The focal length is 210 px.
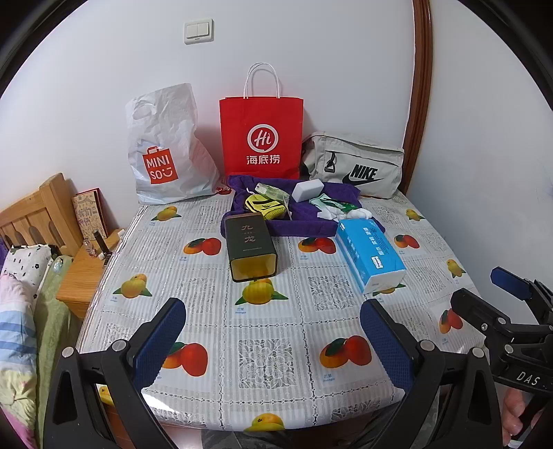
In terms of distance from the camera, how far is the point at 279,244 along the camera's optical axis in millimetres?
457

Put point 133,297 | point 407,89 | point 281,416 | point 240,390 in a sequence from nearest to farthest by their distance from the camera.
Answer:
1. point 281,416
2. point 240,390
3. point 133,297
4. point 407,89

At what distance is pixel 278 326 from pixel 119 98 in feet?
2.680

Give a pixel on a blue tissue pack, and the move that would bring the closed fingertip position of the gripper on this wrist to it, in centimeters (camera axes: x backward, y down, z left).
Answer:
(370, 254), offset (-22.6, -0.8, -17.7)

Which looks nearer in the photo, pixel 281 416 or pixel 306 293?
pixel 281 416

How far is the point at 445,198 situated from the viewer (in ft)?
1.914

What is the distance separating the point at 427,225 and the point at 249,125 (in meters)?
0.614

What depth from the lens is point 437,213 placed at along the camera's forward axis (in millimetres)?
639

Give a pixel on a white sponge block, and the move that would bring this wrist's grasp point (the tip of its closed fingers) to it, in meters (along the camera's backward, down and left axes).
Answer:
(308,190), offset (-0.422, -0.166, -0.094)

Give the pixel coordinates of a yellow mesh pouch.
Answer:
(264,206)

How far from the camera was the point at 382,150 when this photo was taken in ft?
1.916

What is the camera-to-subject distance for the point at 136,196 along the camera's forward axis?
27.47 inches

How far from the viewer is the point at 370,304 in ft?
0.332

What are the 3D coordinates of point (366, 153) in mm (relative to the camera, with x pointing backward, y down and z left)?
(-584, -271, -294)

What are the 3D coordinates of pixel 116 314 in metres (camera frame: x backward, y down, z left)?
(-0.293, 0.137, 0.286)

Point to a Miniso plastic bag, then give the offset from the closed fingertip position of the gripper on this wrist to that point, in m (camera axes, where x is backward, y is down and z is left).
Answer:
[166,149], offset (-0.304, -0.255, 0.258)

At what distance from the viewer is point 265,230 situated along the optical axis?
391mm

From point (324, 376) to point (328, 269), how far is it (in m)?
0.211

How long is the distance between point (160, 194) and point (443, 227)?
96.8cm

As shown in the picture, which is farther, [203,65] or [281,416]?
[203,65]

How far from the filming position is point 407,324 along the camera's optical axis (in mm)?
304

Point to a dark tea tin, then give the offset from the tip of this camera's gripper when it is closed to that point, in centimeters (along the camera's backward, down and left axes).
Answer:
(250, 247), offset (-22.4, -2.2, 3.8)

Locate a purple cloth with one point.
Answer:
[304, 221]
